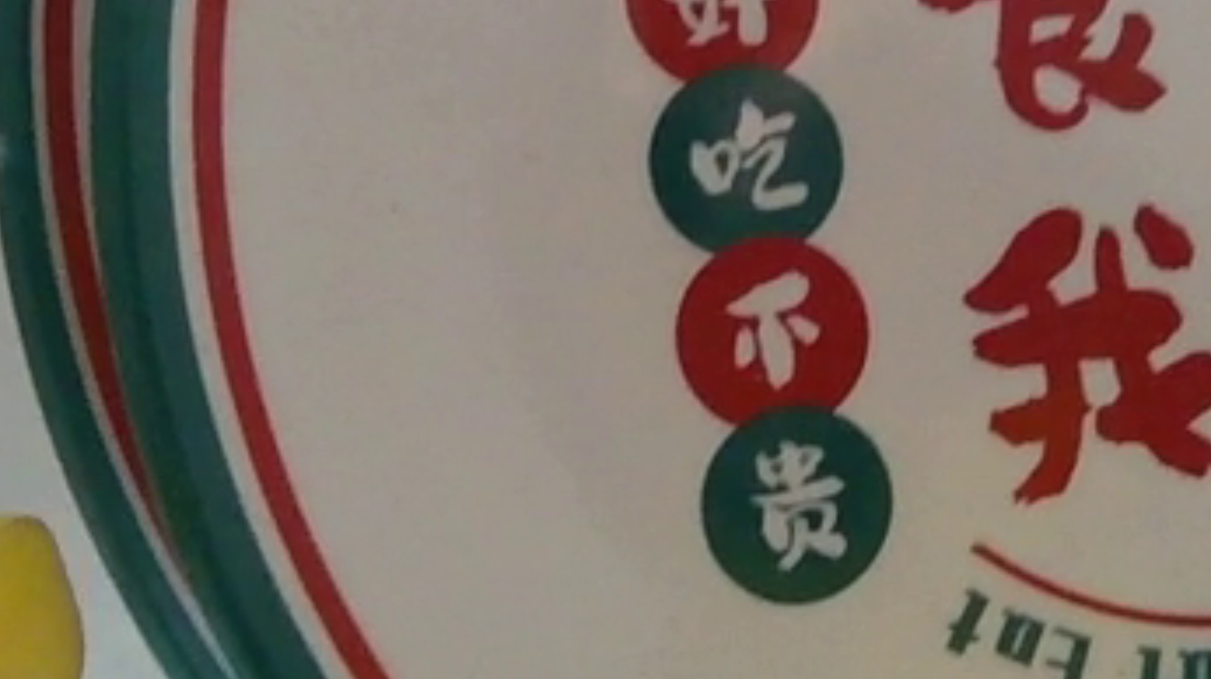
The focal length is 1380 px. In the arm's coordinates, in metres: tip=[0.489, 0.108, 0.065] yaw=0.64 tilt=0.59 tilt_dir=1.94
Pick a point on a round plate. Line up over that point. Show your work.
Round plate: at (1006, 148)
Spot straight below the gripper: (694, 543)
Offset right in the picture ≈ 0.026 m
Offset up in the picture ≈ 0.034 m
Picture right, in the arm's axes = (cos(yaw), sin(yaw)) = (cos(0.64), sin(0.64)) = (0.802, 0.597)
Picture up, in the arm's axes = (-sin(yaw), cos(yaw)) = (-0.597, 0.802)
Move = offset right * picture right + offset up * picture up = 0.026 * (0.802, 0.597) + 0.034 * (-0.597, 0.802) = (0.001, 0.043) m
Target = tip + move = (0.489, 0.108) + (0.001, 0.043) = (0.490, 0.151) m
Length of the move = sqrt(0.001^2 + 0.043^2) = 0.043 m
Lined up to begin with (within 0.02 m)? 0.043 >= 0.02, so no
